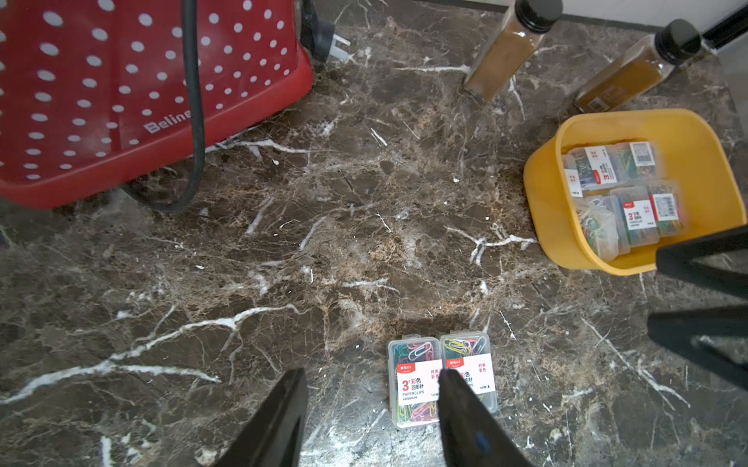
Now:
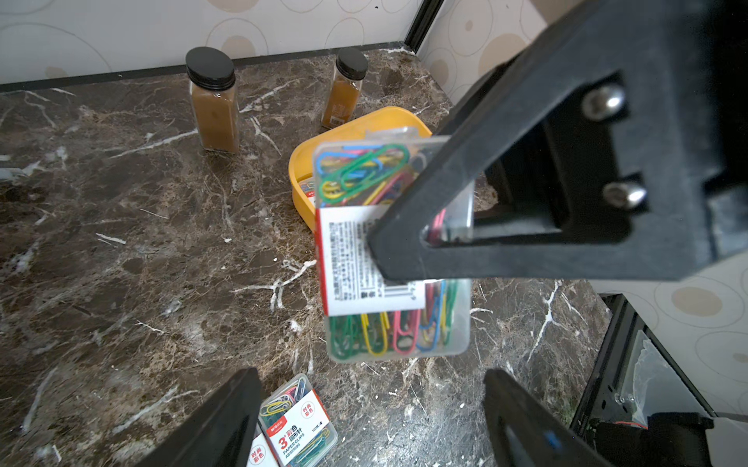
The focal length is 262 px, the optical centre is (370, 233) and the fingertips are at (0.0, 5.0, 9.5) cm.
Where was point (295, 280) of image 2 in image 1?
[497, 246]
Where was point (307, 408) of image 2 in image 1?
[481, 366]
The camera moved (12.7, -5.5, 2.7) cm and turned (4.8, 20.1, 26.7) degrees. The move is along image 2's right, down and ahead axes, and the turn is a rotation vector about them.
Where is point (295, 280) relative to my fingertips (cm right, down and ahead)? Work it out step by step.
In image 1: (497, 246)
Lens distortion: small
With the camera's turn undone = (497, 246) rotated by (-4.8, -20.1, -26.7) degrees = (397, 232)
Shift in x = 397 − 295 = 102 px
Pixels from centre = 397 − 370 = 27 px
Depth = (focal length × move right − pixels from centre × move ahead) ÷ shift = (262 × 12.7 − 27 × 2.7) ÷ 102 = (3327.4 − 72.9) ÷ 102 = 3254.5 ÷ 102 = 31.9 cm
Right of the camera ≈ -9.2 cm
Down from the camera ≈ 5.4 cm
From the fingertips = (right, down, depth) − fingertips = (-9.2, 5.4, 31.9) − (0.0, 5.0, 9.5) = (-9.2, 0.4, 22.4) cm
Between the fingers? no
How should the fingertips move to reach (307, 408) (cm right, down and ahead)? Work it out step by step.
In image 1: (481, 366)
Lens distortion: small
With the camera's turn undone = (481, 366) rotated by (-4.8, -20.1, -26.7) degrees = (436, 337)
Shift in x = 436 − 307 = 129 px
Pixels from centre = 436 − 370 = 66 px
Depth = (focal length × move right − pixels from centre × move ahead) ÷ shift = (262 × 12.7 − 66 × 2.7) ÷ 129 = (3327.4 − 178.2) ÷ 129 = 3149.2 ÷ 129 = 24.4 cm
Right of the camera ≈ -5.9 cm
Down from the camera ≈ 15.3 cm
From the fingertips = (right, down, depth) − fingertips = (-5.9, 15.3, 24.4) − (0.0, 5.0, 9.5) = (-5.9, 10.3, 14.9) cm
Between the fingers? no
